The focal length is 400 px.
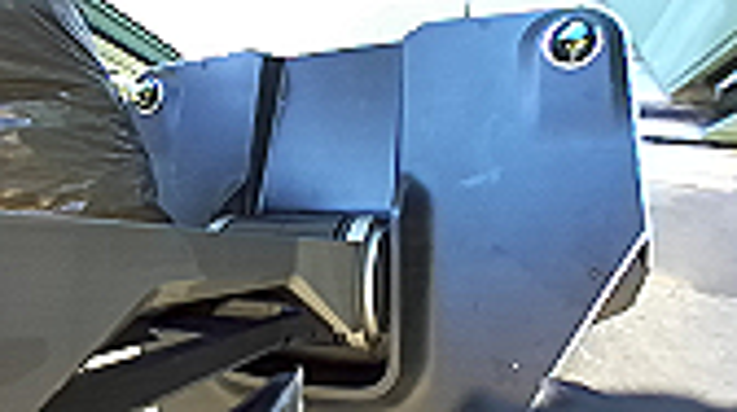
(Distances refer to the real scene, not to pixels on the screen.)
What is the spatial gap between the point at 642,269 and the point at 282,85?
0.49 meters

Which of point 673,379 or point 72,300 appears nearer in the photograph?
point 72,300

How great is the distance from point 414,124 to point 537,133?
0.421ft

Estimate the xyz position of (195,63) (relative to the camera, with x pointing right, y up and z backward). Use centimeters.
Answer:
(-24.7, 20.5, -56.9)

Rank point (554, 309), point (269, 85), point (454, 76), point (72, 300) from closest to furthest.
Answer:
point (72, 300) → point (554, 309) → point (454, 76) → point (269, 85)

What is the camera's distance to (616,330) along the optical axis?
0.64 metres

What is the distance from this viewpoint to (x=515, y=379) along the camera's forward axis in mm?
361

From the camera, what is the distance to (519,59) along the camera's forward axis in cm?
42.7

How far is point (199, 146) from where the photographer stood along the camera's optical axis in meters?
0.54

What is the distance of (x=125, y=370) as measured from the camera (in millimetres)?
166

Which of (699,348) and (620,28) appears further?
(699,348)

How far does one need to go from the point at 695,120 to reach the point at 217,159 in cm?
74.2

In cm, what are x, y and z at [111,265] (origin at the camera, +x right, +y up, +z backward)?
(-8.9, -2.1, -13.8)

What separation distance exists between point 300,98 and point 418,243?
287 mm

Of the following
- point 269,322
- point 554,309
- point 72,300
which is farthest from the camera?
point 554,309

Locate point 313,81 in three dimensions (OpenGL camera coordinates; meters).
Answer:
(-0.077, 0.178, -0.565)

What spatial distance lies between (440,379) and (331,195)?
9.54 inches

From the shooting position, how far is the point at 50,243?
0.389ft

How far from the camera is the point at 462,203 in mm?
406

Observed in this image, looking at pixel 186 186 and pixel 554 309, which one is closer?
pixel 554 309

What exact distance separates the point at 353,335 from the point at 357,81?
13.62 inches

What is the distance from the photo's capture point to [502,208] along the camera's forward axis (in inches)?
15.58

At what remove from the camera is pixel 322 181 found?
19.85 inches
